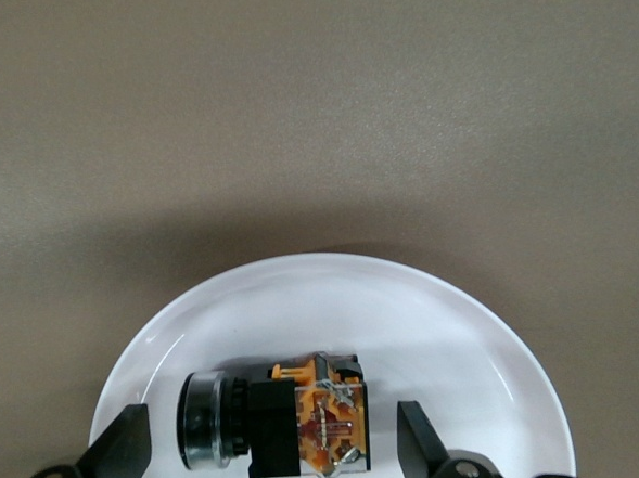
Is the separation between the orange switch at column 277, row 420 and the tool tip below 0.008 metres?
No
